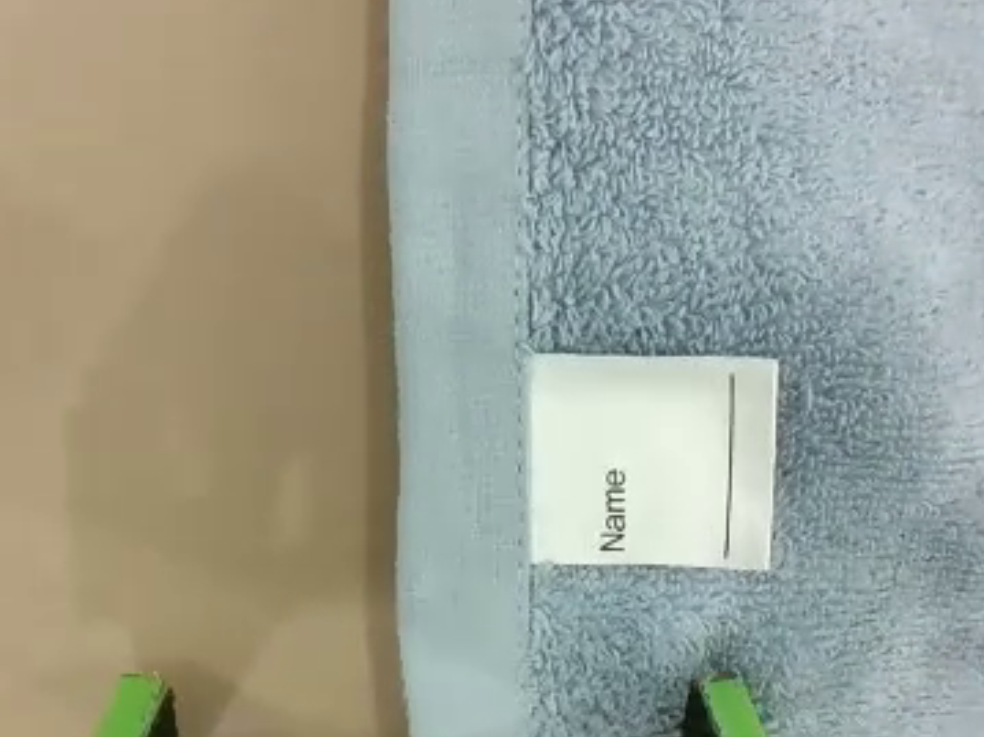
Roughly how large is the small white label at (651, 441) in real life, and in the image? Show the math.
Actual size ~ 3.0 cm
Endpoints: (648, 563), (654, 357)
Size in the image = sqrt((654 - 648)**2 + (563 - 357)**2) = 206 px
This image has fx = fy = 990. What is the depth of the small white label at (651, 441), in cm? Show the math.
Depth = focal length * actual size / size in the image = 990 * 3.0 / 206 = 14.4 cm
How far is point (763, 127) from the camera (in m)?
0.127
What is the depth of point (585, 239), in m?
0.130
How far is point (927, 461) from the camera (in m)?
0.139
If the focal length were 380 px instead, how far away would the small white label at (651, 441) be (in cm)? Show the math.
Depth = focal length * actual size / size in the image = 380 * 3.0 / 206 = 5.5 cm
